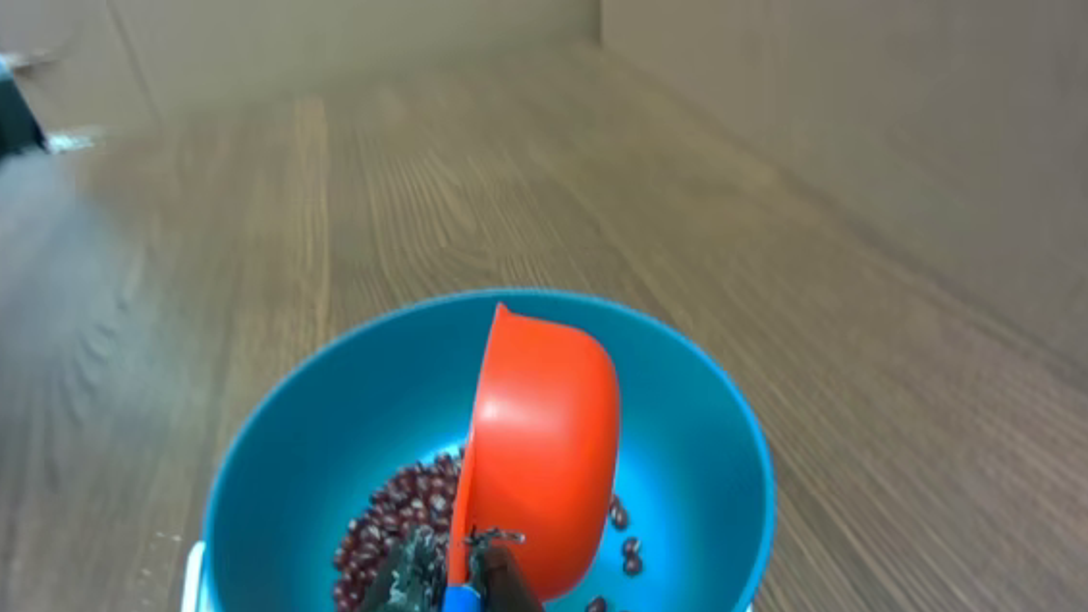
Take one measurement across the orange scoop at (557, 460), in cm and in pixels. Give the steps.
True size: about 3.0 cm
Endpoints: (470, 443), (612, 471)
Size in pixels = sqrt((612 - 470)^2 + (471 - 443)^2) = 145 px
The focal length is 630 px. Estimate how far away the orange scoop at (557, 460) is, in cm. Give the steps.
Depth = focal length * true size / size in pixels = 630 * 3.0 / 145 = 13.0 cm
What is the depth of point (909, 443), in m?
0.29
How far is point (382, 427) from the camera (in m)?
0.26
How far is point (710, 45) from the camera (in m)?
0.57
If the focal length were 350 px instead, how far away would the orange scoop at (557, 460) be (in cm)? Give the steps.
Depth = focal length * true size / size in pixels = 350 * 3.0 / 145 = 7.2 cm
